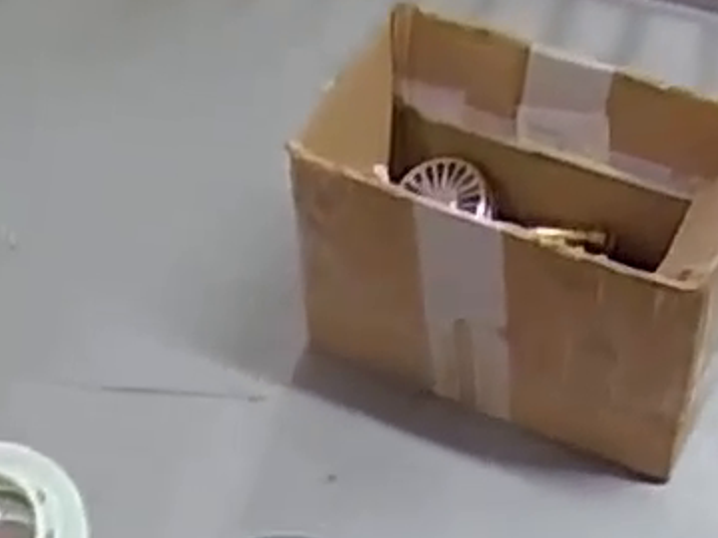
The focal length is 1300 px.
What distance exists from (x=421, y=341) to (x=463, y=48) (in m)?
0.149

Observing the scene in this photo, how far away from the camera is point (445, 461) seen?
2.203ft

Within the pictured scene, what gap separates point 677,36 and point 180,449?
1.438 ft

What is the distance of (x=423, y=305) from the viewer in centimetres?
63.8

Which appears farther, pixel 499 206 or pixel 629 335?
pixel 499 206

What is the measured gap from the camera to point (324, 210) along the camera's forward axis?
623 millimetres

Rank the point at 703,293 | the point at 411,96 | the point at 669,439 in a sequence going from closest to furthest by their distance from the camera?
the point at 703,293 < the point at 669,439 < the point at 411,96

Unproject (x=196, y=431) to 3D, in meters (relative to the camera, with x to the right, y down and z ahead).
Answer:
(-0.086, 0.086, 0.693)

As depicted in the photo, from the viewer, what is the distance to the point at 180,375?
2.347 feet

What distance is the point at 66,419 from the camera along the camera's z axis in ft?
2.312

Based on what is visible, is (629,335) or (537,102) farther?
(537,102)

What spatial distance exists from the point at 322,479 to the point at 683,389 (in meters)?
0.189

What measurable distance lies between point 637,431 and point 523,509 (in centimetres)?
7.3

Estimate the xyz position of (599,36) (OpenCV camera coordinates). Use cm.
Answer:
(16.0, -15.5, 87.1)

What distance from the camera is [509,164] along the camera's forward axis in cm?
71.0

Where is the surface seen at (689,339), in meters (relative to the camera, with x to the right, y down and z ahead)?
(0.144, 0.031, 0.560)

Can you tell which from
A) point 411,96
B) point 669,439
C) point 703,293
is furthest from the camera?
point 411,96

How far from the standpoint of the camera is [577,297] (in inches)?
22.44

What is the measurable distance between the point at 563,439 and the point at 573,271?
4.88 inches

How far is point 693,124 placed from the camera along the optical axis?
0.625m

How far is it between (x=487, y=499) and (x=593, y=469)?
0.059 metres

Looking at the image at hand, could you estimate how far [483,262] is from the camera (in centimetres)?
59.1
